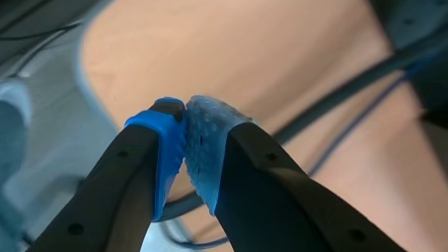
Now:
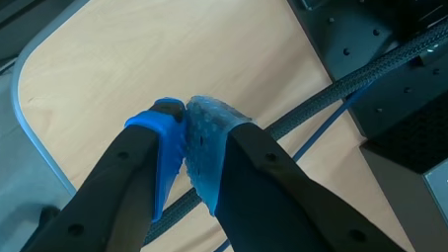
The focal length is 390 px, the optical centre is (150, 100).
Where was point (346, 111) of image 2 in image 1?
[408, 81]
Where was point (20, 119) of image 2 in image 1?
[84, 82]
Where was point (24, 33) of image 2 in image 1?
[70, 6]
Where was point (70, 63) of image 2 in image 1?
[132, 29]
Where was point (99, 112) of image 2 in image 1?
[158, 77]
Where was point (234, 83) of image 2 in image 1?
[291, 52]
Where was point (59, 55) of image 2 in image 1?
[121, 21]
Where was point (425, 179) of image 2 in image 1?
out of view
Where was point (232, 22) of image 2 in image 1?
out of view
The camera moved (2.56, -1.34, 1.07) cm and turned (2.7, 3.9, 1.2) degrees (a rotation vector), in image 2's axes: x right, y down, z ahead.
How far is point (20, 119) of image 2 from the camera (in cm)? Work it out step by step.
Match in image 1: (84, 82)
Lens distortion: small
Corrected for the turn = (84, 82) rotated by (-2.7, -3.9, -1.2) degrees = (56, 102)
Parallax in x = 56 - 20 = 36 px
Pixels from centre = 56 - 150 = -94 px
Depth = (focal length × move right - pixels from centre × move ahead) / parallax = (390 × 2.56 - (-94) × 1.07) / 36 = (998.4 - (-100.58)) / 36 = 1098.98 / 36 = 30.5 cm
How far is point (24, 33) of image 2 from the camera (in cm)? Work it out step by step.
Match in image 1: (70, 6)
Lens distortion: small
Corrected for the turn = (70, 6) rotated by (-2.7, -3.9, -1.2) degrees = (41, 26)
Parallax in x = 41 - 24 = 17 px
Pixels from centre = 41 - 150 = -109 px
Depth = (focal length × move right - pixels from centre × move ahead) / parallax = (390 × 2.56 - (-109) × 1.07) / 17 = (998.4 - (-116.63)) / 17 = 1115.03 / 17 = 65.6 cm
